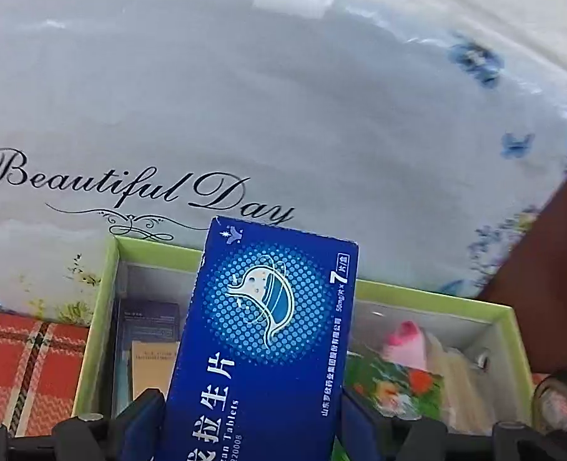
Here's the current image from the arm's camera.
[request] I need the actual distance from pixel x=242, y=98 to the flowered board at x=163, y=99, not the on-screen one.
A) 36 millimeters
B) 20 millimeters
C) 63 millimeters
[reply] A
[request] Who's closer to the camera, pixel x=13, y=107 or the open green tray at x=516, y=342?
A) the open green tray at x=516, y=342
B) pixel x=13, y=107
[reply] B
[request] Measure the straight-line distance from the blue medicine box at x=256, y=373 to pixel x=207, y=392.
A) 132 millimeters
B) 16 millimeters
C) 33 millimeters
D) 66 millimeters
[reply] B
